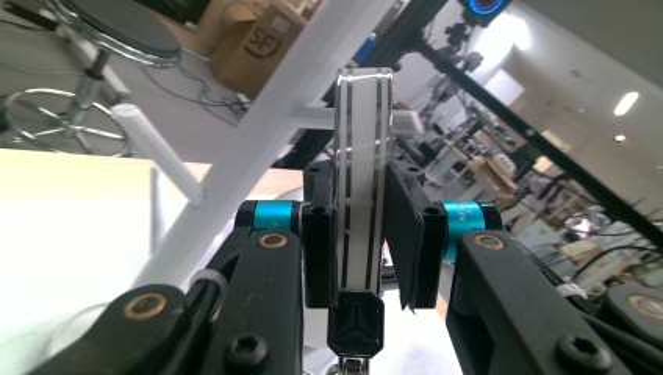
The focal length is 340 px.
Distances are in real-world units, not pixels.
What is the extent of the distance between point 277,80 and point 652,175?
463.1 centimetres

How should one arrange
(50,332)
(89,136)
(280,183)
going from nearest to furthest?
(50,332) < (280,183) < (89,136)

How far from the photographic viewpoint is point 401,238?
3.47 inches

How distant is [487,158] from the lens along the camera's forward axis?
2392 millimetres

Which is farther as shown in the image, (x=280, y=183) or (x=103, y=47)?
(x=103, y=47)

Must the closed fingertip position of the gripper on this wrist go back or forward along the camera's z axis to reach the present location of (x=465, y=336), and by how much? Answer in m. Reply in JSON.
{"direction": "back", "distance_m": 0.041}

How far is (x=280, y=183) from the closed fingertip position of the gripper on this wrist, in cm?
42.5

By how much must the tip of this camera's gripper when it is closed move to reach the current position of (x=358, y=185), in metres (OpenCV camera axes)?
(-0.002, -0.008, -0.016)

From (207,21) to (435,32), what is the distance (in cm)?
177.6

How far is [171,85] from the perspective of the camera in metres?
1.903

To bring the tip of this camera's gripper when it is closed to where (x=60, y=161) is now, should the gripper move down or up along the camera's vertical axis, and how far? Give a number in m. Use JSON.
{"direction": "up", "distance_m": 0.029}

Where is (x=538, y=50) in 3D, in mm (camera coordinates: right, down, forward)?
(2343, -1551, 3812)

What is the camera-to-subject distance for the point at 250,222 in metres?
0.089

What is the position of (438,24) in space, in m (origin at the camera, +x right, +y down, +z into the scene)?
(0.369, -0.565, 1.166)

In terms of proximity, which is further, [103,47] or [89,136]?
[89,136]

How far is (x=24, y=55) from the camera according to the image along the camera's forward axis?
1.312m

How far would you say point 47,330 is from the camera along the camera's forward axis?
188 millimetres

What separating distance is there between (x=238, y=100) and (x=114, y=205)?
2.195 m

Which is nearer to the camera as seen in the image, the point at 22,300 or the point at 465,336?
the point at 465,336

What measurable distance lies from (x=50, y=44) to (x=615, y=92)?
4.764 meters

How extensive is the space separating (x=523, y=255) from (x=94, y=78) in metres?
1.176

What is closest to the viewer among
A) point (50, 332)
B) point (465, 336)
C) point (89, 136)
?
point (465, 336)

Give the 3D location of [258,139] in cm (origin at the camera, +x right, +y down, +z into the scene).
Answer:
(-2.8, -1.8, 13.0)

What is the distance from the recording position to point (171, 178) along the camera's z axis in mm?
126

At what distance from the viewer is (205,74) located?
2316 millimetres

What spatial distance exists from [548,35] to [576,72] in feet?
1.702

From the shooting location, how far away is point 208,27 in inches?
92.08
